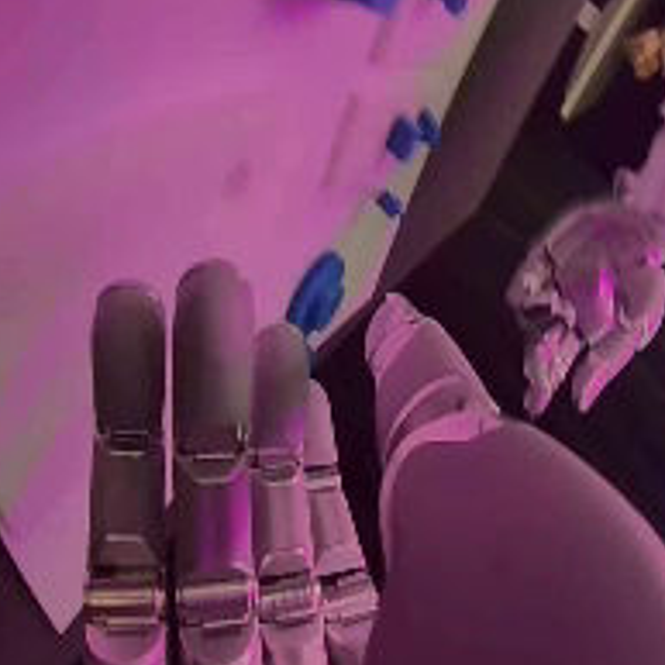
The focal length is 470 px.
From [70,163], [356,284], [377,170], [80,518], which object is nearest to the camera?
[70,163]

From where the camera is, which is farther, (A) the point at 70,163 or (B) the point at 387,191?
(B) the point at 387,191

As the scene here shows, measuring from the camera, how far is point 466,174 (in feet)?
2.072

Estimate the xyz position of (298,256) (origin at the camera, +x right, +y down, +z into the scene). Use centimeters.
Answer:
(-2.3, -4.0, 31.0)

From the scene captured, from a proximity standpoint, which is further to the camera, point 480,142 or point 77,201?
point 480,142

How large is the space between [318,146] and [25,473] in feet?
0.624

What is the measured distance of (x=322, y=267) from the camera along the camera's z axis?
0.339 metres

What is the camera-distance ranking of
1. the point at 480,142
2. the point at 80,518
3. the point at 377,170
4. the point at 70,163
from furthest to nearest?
the point at 480,142, the point at 377,170, the point at 80,518, the point at 70,163

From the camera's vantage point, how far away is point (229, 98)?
18.0 cm

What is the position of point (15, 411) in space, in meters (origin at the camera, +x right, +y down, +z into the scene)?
(-0.118, 0.016, 0.154)

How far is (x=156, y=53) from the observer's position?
141 millimetres

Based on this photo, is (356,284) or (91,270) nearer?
(91,270)

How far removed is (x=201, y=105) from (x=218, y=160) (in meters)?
0.027

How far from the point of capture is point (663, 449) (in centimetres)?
134.0

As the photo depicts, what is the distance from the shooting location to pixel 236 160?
205 millimetres

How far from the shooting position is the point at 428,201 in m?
0.539

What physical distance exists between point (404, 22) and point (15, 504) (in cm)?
26.1

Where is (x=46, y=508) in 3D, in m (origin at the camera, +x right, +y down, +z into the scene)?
(-0.135, 0.056, 0.191)

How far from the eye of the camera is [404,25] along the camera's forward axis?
24.3 centimetres

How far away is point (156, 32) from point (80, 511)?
7.07 inches

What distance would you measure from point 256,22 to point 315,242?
16.0 cm

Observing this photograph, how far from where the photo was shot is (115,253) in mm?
170

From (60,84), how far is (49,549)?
0.176m
